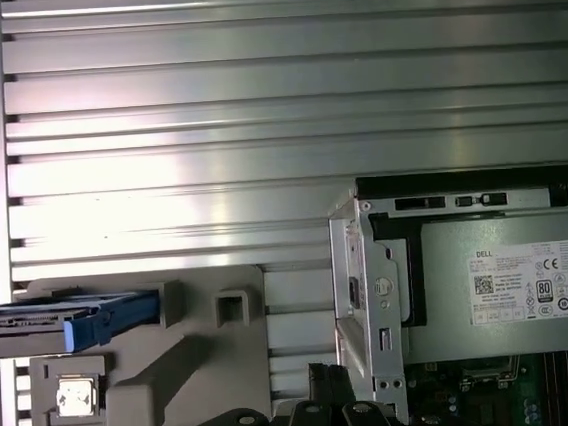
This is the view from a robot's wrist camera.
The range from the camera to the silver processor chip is 345 mm.
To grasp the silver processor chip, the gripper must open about 34 mm.
